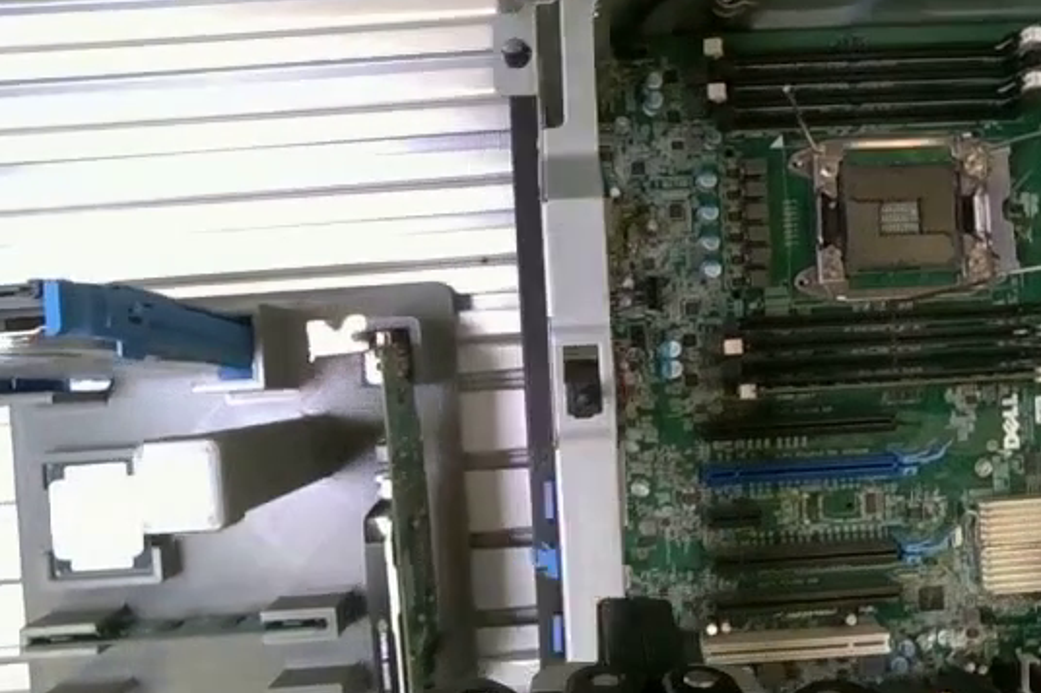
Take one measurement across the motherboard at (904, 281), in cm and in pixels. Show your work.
Actual size ~ 30.3 cm
Edges: (890, 28), (927, 670)
Size in the image = sqrt((927 - 890)**2 + (670 - 28)**2) = 643 px
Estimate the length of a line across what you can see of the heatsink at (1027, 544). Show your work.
Actual size ~ 4.5 cm
Edges: (1023, 497), (1031, 592)
Size in the image = sqrt((1031 - 1023)**2 + (592 - 497)**2) = 95 px
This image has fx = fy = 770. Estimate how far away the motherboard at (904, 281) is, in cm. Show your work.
Depth = focal length * actual size / size in the image = 770 * 30.3 / 643 = 36.3 cm
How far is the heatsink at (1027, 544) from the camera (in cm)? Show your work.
Depth = focal length * actual size / size in the image = 770 * 4.5 / 95 = 36.5 cm
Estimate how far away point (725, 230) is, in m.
0.358
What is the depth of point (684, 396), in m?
0.359
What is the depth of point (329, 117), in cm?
37.4
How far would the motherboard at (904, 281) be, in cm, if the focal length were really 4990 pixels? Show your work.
Depth = focal length * actual size / size in the image = 4990 * 30.3 / 643 = 235.1 cm
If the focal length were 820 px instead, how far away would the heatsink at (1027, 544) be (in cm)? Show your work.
Depth = focal length * actual size / size in the image = 820 * 4.5 / 95 = 38.8 cm
